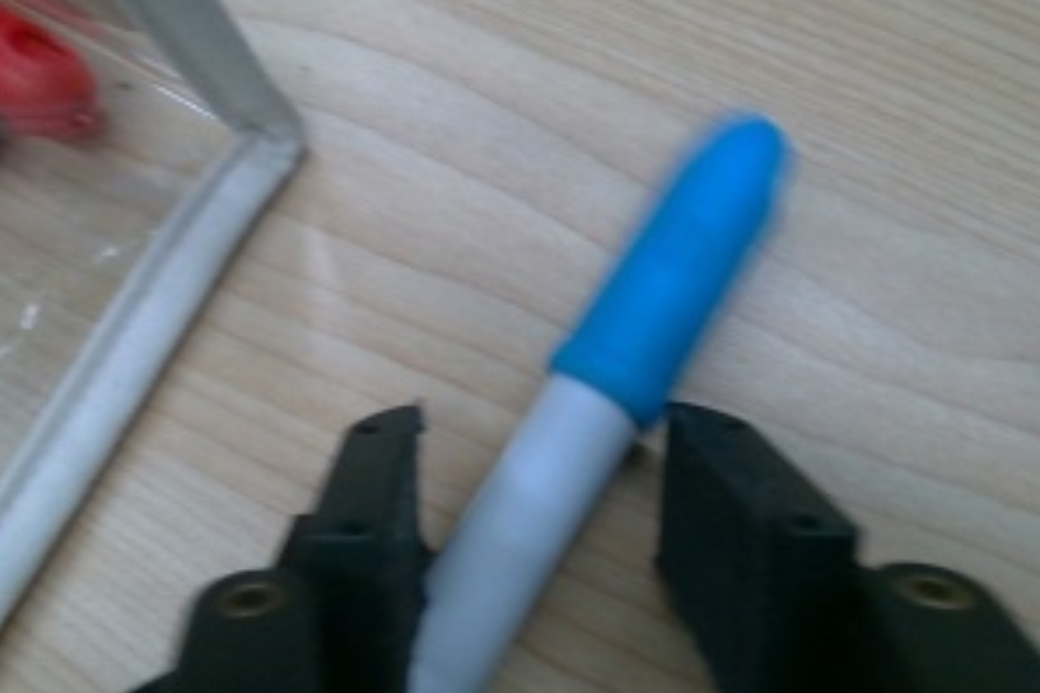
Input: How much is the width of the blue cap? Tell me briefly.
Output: 14 millimetres wide.
